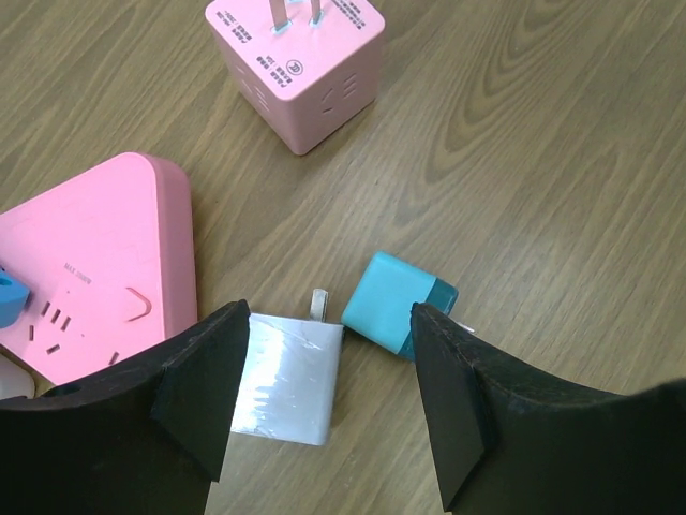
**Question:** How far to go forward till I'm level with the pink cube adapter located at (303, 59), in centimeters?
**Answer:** 9.7 cm from the fingertips.

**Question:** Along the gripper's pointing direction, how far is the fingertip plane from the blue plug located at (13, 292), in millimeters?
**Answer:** 25 mm from the fingertips.

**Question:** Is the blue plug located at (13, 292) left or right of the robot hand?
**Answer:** left

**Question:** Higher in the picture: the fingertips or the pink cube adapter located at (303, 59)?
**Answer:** The pink cube adapter located at (303, 59) is higher in the picture.

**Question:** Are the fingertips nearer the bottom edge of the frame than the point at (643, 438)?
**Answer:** No.

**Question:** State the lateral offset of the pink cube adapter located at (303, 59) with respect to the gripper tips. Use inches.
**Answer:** Maybe 0.5 in left.

